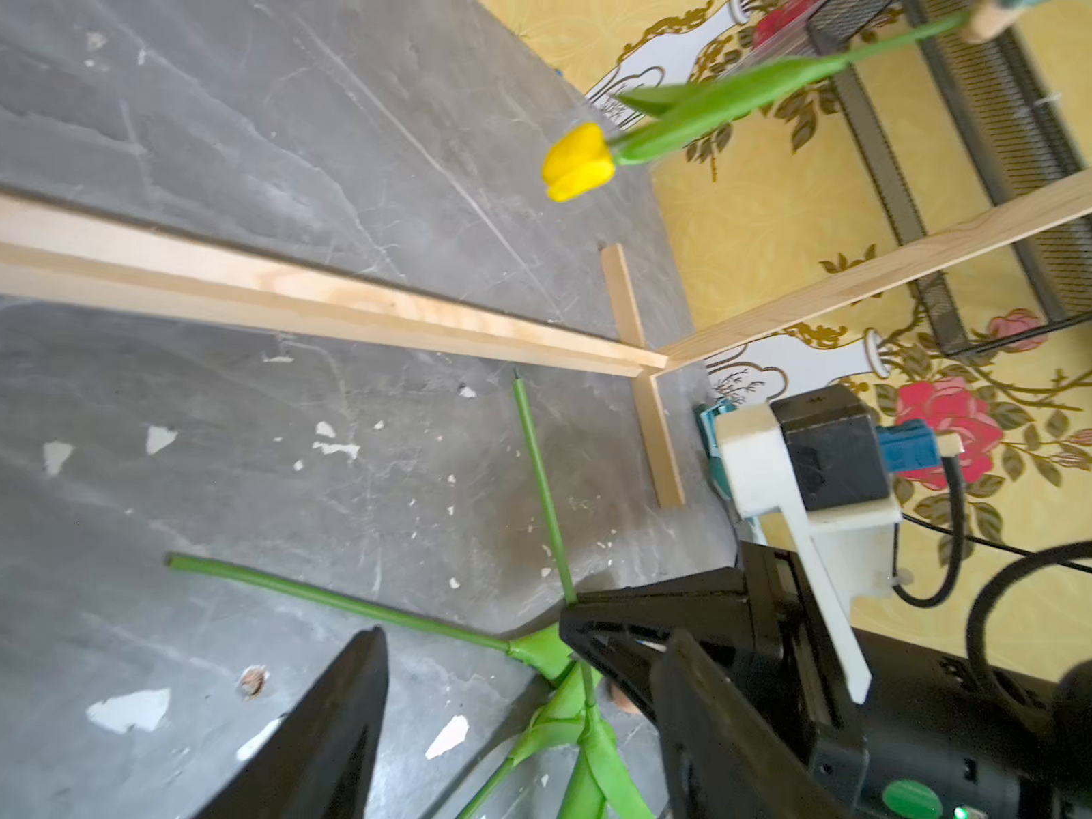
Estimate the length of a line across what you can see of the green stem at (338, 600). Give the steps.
Real span ≈ 17.9 cm
Edge pixels: (166, 557), (510, 644)
Span in pixels = √((510 - 166)² + (644 - 557)²) = 355 px
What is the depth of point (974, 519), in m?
0.551
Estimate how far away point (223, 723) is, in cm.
16.9
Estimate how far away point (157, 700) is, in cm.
15.8
